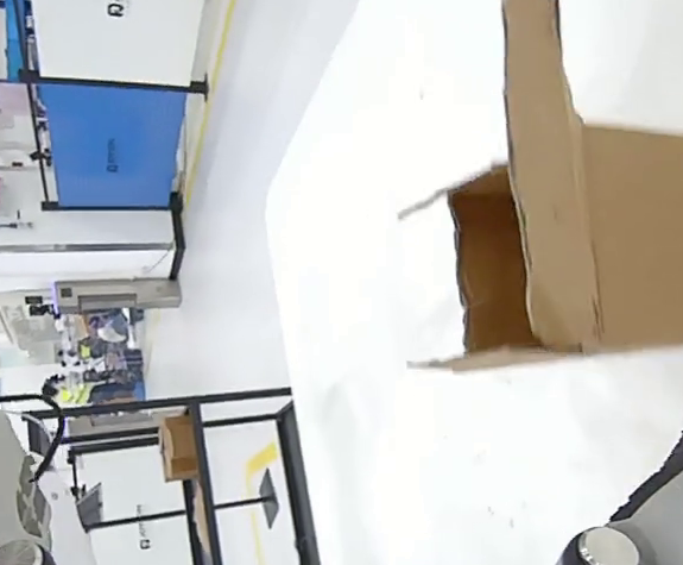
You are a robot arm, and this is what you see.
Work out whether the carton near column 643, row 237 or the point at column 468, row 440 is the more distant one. The point at column 468, row 440
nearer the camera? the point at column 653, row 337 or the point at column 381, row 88 The point at column 653, row 337
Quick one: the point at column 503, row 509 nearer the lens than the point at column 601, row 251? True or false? False
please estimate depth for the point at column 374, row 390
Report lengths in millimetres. Around 529 mm
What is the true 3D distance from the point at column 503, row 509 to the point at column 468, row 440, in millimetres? Around 55 mm
